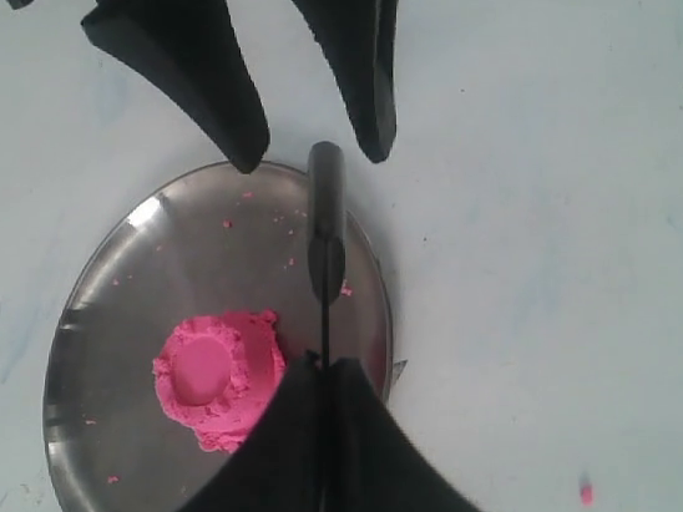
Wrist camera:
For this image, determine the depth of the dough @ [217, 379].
approximately 34.1 centimeters
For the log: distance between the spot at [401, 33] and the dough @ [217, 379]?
approximately 25.0 centimeters
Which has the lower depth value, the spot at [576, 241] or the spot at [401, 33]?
the spot at [576, 241]
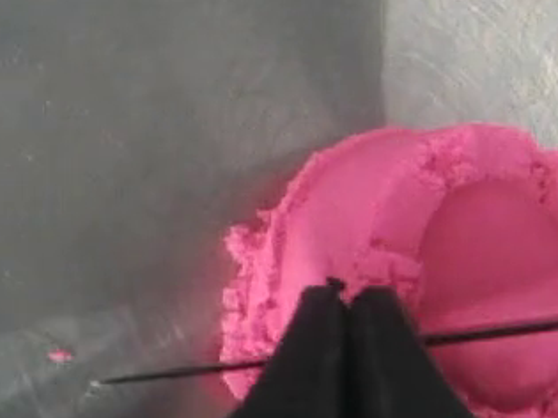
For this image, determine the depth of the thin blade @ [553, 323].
approximately 16.1 centimeters
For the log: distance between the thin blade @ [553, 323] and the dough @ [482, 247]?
approximately 2.0 centimeters
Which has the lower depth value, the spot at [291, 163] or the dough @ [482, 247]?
the dough @ [482, 247]
